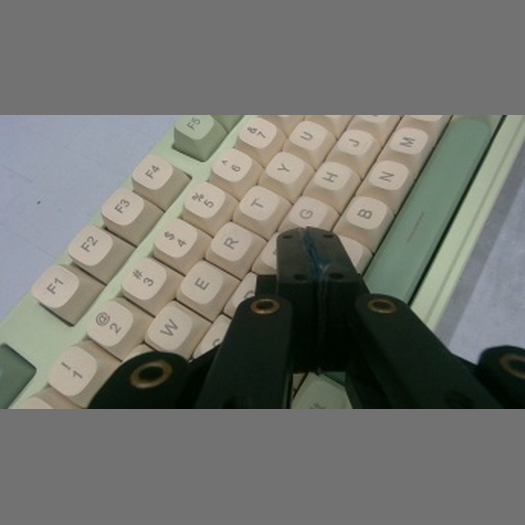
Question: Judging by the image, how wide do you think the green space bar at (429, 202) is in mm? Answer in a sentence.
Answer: I'd say 17mm.

